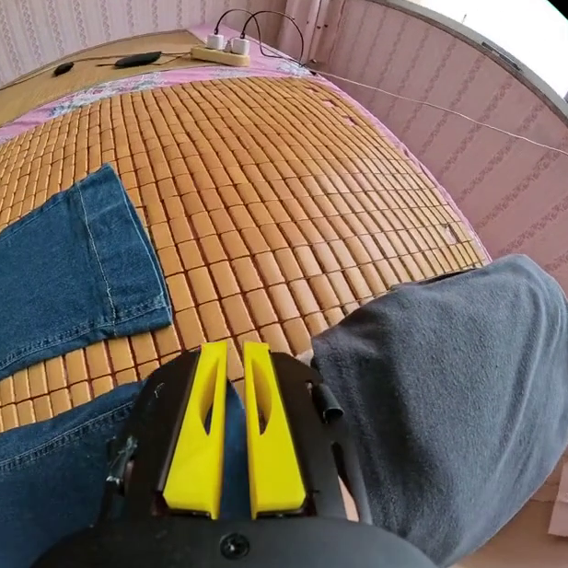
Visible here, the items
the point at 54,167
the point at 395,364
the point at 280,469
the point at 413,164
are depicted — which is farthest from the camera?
the point at 413,164

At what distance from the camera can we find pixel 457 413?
13.1cm

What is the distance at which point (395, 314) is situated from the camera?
184mm

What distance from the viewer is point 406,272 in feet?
1.095

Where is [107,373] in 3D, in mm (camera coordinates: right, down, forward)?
(-161, 76, 189)

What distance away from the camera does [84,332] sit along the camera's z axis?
7.87 inches

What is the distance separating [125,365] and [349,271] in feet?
0.861

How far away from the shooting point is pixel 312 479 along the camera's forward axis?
5.4 centimetres

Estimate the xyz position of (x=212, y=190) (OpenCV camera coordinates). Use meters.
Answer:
(-0.089, -0.126, 0.326)

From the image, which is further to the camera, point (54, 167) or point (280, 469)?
point (54, 167)

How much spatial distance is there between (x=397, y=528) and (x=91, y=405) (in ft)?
0.815

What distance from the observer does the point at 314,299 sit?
0.276 m

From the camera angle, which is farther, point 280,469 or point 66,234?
point 66,234

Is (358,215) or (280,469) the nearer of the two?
(280,469)

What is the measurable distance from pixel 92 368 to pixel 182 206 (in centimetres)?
21.6

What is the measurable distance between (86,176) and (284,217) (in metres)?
0.302

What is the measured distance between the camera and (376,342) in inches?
6.74

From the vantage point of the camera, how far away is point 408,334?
16.8 cm

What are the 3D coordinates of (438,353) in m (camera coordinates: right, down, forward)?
(0.106, 0.040, 0.157)

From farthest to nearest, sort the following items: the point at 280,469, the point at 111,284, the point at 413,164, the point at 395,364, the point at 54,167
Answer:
the point at 413,164 > the point at 54,167 > the point at 111,284 > the point at 395,364 > the point at 280,469

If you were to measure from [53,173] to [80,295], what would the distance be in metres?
0.276

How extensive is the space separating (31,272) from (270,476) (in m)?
0.347

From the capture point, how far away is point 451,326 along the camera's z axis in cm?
17.0
